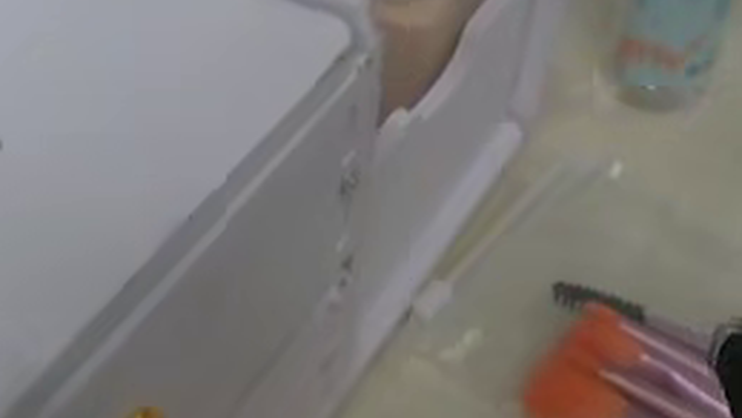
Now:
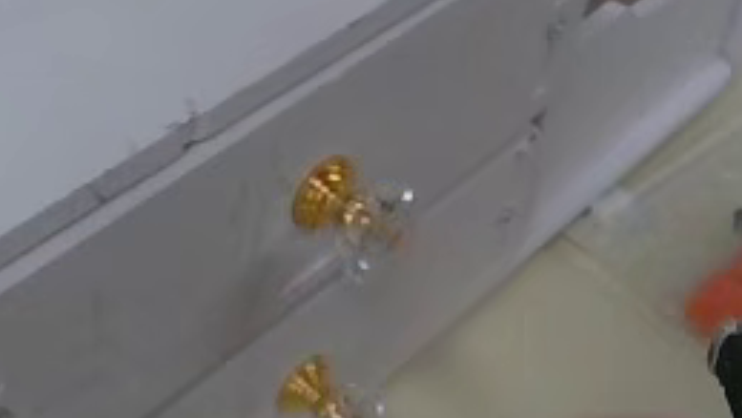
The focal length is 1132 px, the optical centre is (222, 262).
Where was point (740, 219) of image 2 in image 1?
[559, 293]
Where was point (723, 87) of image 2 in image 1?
[517, 147]
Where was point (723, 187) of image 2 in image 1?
[537, 260]
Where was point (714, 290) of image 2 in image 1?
[548, 377]
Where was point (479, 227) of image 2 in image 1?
[304, 381]
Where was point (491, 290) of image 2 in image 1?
out of view
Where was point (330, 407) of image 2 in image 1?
out of view
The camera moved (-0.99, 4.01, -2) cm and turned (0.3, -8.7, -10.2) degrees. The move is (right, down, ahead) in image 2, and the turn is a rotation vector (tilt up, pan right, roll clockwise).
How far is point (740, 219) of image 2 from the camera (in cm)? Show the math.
Match in image 1: (559, 293)
Lens distortion: small
Corrected for the turn = (559, 293) rotated by (-0.3, 8.7, 10.2) degrees = (743, 380)
Parallax in y = 380 - 219 = 161 px
Pixels from centre = 380 - 262 = 118 px
Depth = (focal length * move down - pixels from centre * move ahead) / parallax = (1132 * 4.01 - 118 * (-2)) / 161 = (4539.32 - (-236)) / 161 = 4775.32 / 161 = 29.7 cm
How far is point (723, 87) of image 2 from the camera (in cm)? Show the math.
Match in image 1: (517, 147)
Lens distortion: small
Corrected for the turn = (517, 147) rotated by (-0.3, 8.7, 10.2) degrees = (725, 220)
Parallax in y = 220 - 87 = 133 px
Pixels from centre = 220 - 262 = -42 px
Depth = (focal length * move down - pixels from centre * move ahead) / parallax = (1132 * 4.01 - (-42) * (-2)) / 133 = (4539.32 - 84) / 133 = 4455.32 / 133 = 33.5 cm
